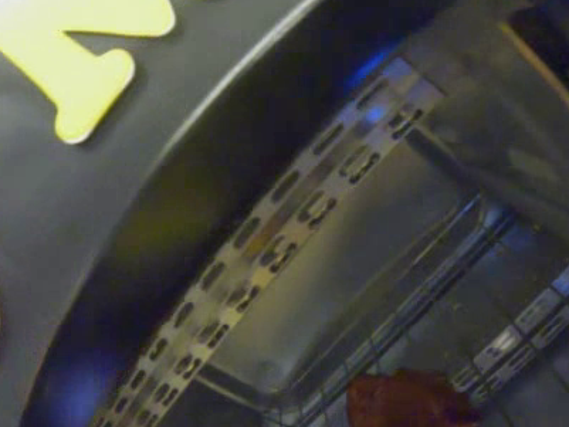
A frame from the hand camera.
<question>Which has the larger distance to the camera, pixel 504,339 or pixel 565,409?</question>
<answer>pixel 504,339</answer>
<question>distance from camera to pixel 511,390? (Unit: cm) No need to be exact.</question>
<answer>about 16 cm</answer>
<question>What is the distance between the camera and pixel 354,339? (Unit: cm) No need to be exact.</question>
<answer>about 29 cm</answer>
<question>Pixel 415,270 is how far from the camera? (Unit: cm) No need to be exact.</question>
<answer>about 28 cm</answer>
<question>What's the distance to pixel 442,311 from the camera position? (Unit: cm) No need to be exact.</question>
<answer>about 24 cm</answer>
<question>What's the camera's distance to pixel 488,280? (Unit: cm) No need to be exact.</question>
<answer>about 22 cm</answer>
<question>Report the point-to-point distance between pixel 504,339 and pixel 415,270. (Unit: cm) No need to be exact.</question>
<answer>about 11 cm</answer>
